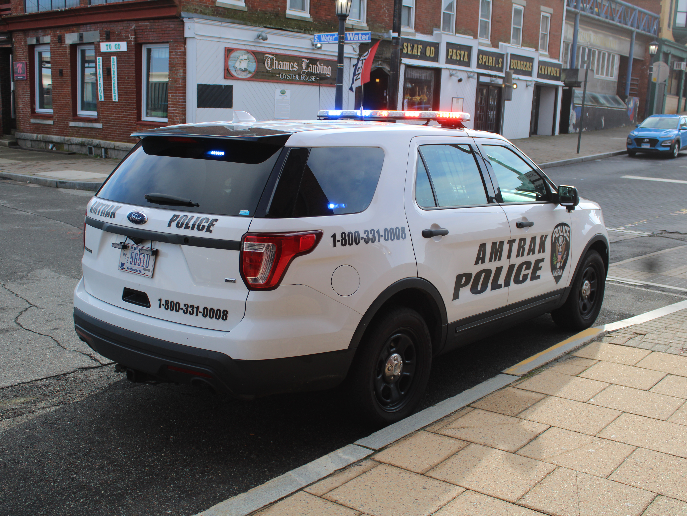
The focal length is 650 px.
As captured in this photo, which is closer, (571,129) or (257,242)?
(257,242)

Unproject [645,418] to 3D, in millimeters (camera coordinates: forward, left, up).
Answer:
(3892, -1793, -954)

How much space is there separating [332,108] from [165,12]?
621 centimetres

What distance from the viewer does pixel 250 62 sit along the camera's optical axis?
1938 centimetres

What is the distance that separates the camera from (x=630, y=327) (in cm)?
586

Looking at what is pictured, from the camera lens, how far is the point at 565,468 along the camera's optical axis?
3283mm

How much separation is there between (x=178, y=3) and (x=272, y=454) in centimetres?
1664

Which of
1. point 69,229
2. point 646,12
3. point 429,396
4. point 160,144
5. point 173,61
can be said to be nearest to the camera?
point 160,144

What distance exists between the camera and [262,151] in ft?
11.3

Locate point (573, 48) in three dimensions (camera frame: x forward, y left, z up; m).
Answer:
(35.63, -12.49, 11.40)

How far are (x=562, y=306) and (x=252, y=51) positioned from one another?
15780 millimetres

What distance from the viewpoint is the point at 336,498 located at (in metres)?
2.99

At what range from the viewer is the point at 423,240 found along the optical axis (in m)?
4.00

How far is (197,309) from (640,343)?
3783 mm

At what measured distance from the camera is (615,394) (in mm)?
4264

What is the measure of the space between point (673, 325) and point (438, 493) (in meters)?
3.86

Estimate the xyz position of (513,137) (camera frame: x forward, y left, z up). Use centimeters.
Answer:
(3047, -794, 561)

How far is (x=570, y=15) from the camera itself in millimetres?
35096

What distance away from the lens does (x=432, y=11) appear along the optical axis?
2551 cm

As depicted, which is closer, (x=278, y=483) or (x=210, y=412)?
(x=278, y=483)

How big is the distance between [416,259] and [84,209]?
9.24 meters

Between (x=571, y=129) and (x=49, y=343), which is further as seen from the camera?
(x=571, y=129)

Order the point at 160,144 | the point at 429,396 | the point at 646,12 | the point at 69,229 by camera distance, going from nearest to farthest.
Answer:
the point at 160,144 → the point at 429,396 → the point at 69,229 → the point at 646,12
